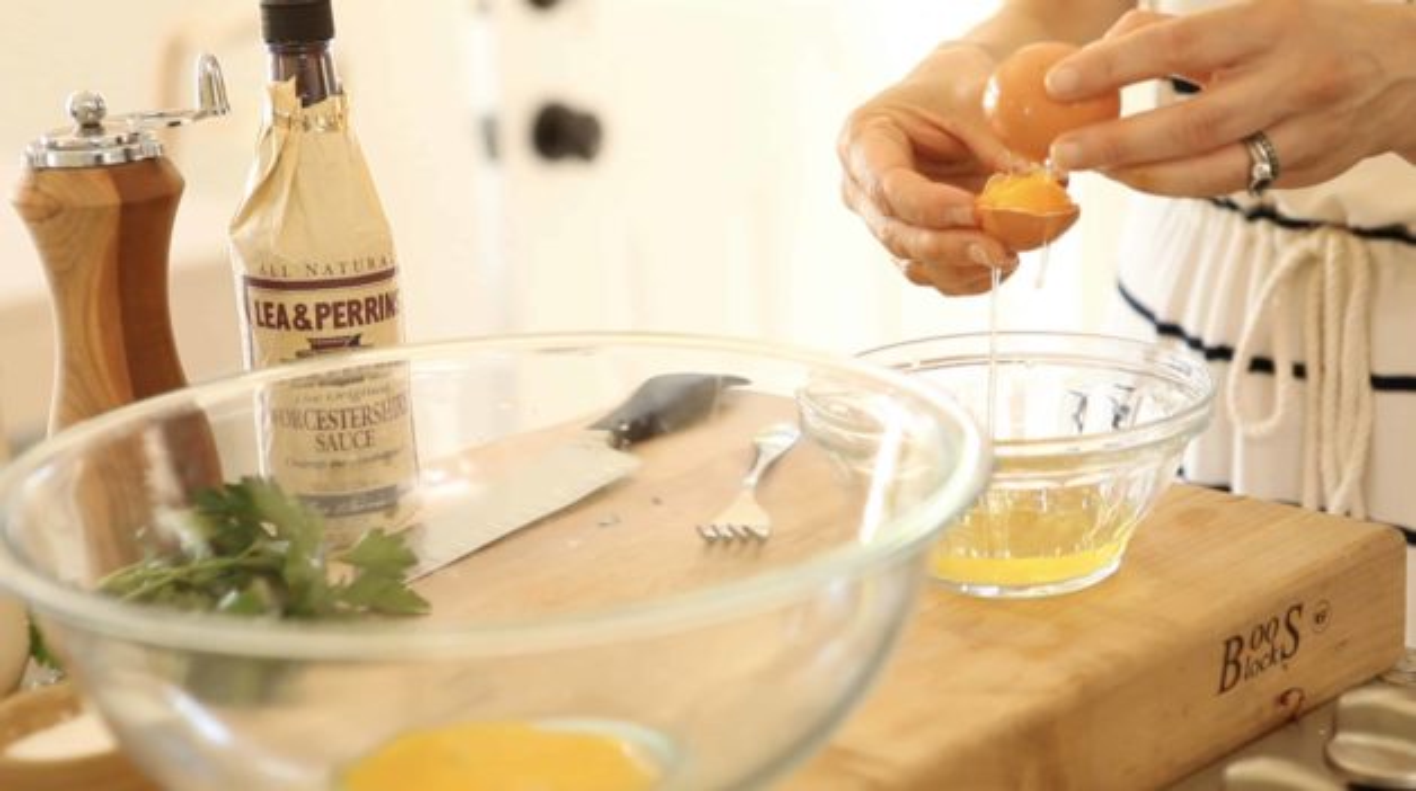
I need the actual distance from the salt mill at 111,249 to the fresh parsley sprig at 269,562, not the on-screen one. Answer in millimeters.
195 mm

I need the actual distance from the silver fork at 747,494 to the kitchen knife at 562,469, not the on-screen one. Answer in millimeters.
110 mm

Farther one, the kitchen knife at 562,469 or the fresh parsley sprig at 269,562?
the kitchen knife

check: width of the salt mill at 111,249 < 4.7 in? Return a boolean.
true

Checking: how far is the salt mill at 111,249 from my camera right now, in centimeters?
133.6 cm

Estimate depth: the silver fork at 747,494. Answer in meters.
1.336 m

